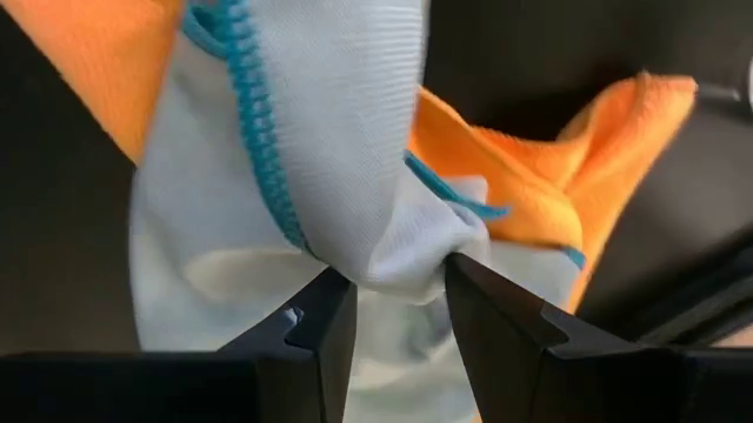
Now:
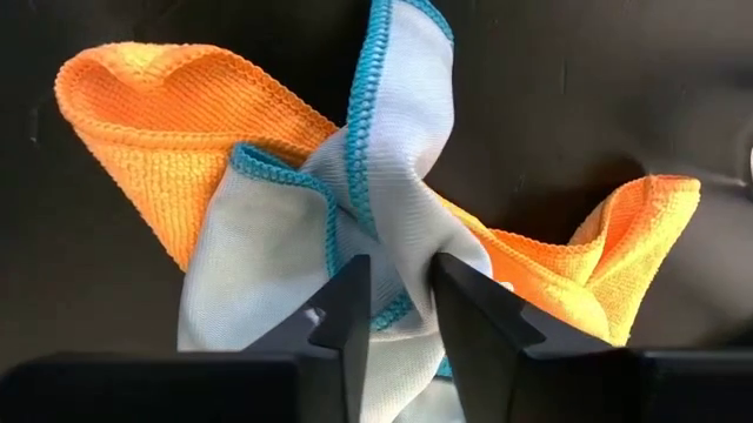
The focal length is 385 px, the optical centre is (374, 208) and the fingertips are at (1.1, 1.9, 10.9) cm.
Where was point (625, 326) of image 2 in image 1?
[599, 239]
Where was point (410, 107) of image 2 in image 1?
out of view
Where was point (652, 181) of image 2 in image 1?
[646, 79]
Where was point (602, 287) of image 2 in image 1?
[582, 194]
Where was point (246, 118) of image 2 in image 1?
out of view
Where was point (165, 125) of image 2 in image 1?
out of view
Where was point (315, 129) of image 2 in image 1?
out of view
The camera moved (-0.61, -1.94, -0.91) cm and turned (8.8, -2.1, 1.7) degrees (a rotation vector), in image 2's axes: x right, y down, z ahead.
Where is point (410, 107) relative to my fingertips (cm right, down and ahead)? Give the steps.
Match in image 1: out of view, so can't triangulate
Estimated depth ≈ 10.3 cm
Right of the camera = (x − centre x) × depth ÷ focal length = (410 − 374) × 10.3 ÷ 385 = 1.0 cm
Down from the camera = (y − centre y) × depth ÷ focal length = (107 − 208) × 10.3 ÷ 385 = -2.7 cm
Offset = (right, down, depth) − fingertips = (1.0, -2.7, 10.3) − (1.1, 1.9, 10.9) = (-0.1, -4.6, -0.6) cm
Between the fingers? no
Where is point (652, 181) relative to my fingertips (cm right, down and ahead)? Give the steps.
Match in image 1: (646, 79)
Lens distortion: small
Corrected for the turn = (646, 79) rotated by (-8.8, 2.1, -1.7) degrees = (653, 132)
Parallax in y = 132 − 181 = -49 px
Pixels from centre = 132 − 208 = -76 px
Depth = (focal length × move down − pixels from centre × move ahead) ÷ parallax = (385 × (-1.94) − (-76) × (-0.91)) ÷ (-49) = (-746.9 − 69.16) ÷ (-49) = -816.06 ÷ (-49) = 16.7 cm
Right of the camera = (x − centre x) × depth ÷ focal length = (652 − 374) × 16.7 ÷ 385 = 12.1 cm
Down from the camera = (y − centre y) × depth ÷ focal length = (181 − 208) × 16.7 ÷ 385 = -1.2 cm
Offset = (right, down, depth) − fingertips = (12.1, -1.2, 16.7) − (1.1, 1.9, 10.9) = (11.0, -3.1, 5.8) cm
Between the fingers? no
